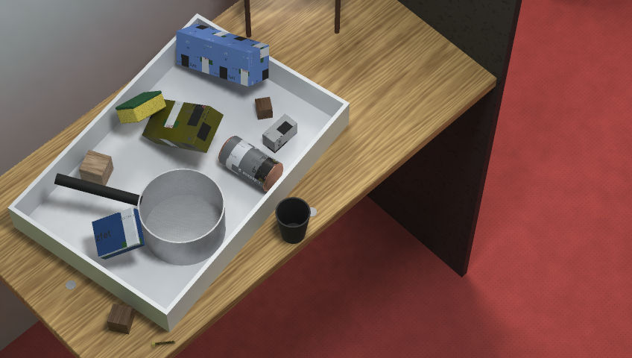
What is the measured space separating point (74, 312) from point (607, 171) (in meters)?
1.806

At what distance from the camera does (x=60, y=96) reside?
10.360 ft

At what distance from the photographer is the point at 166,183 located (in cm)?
285.6

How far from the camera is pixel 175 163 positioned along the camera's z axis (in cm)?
295.1

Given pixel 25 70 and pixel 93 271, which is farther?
pixel 25 70

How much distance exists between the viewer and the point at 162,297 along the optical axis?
9.142ft

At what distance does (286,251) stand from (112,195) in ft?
1.183

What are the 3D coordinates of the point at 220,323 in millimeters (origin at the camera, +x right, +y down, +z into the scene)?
(-251, 378, 3750)

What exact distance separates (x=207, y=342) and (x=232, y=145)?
0.966 m

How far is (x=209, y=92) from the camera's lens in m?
3.047

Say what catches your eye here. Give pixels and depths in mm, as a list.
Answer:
- box (183, 126): 2864 mm
- can (250, 162): 2878 mm

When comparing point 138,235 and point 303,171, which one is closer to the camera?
point 138,235

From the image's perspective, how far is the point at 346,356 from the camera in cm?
370.3

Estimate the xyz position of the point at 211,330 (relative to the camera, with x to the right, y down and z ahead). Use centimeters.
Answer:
(-27.4, 39.5, 374.0)

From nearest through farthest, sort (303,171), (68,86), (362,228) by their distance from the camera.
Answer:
(303,171)
(68,86)
(362,228)

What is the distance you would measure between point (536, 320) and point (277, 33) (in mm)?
1144

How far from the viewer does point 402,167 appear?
12.090 ft

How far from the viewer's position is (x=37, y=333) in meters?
3.730
